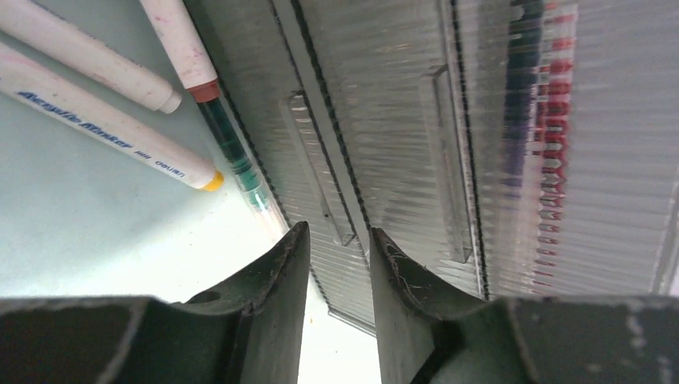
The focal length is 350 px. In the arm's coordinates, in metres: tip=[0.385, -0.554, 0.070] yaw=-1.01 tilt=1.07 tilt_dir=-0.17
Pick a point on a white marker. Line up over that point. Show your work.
White marker: pixel (31, 84)
Going straight down, the gripper lands at: (266, 217)
Offset right in the image ≈ -0.087 m
Offset up in the image ≈ 0.058 m
Image right, in the arm's axes = (cos(yaw), sin(yaw)) = (cos(-1.01), sin(-1.01)) = (0.532, -0.847)
Image up, in the arm's axes = (-sin(yaw), cos(yaw)) = (0.847, 0.532)
Move = offset right · image right + offset up · image up = -0.087 · (0.532, -0.847) + 0.058 · (0.847, 0.532) = (0.003, 0.105) m
New position = tip + move = (0.385, -0.554) + (0.003, 0.105) = (0.388, -0.449) m
Distance to move = √(0.003² + 0.105²) = 0.105 m
Lined up to begin with (within 0.02 m)? 0.105 ≥ 0.02, so no
